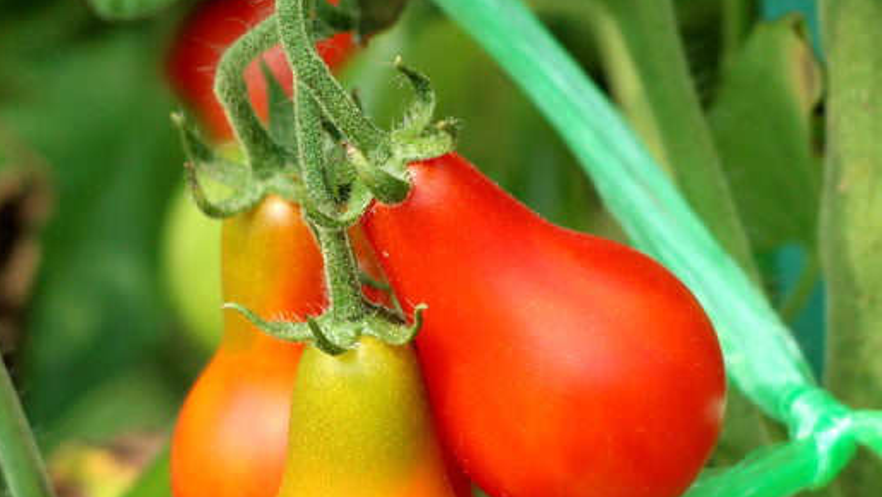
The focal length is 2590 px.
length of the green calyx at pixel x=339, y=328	2.0 centimetres
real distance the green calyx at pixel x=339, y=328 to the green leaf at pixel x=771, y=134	11.1 centimetres
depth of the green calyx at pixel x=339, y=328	26.1 centimetres
